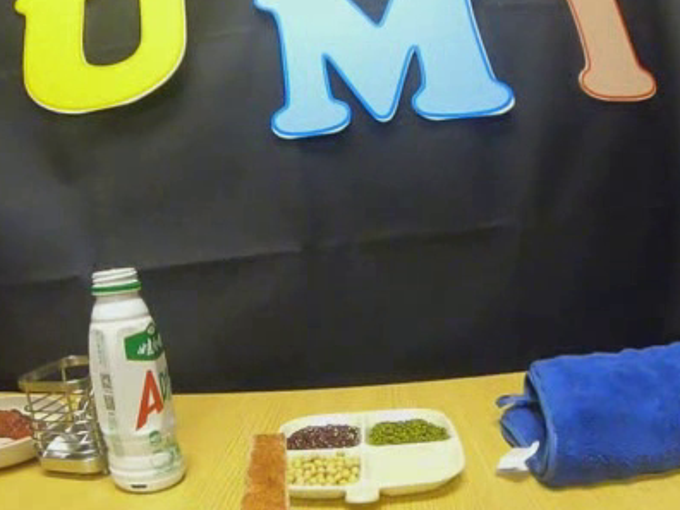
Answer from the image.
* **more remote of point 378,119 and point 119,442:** Point 378,119.
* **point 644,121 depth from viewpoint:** 79.1 cm.
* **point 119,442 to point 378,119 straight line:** 60.6 cm.
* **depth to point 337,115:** 79.3 cm.
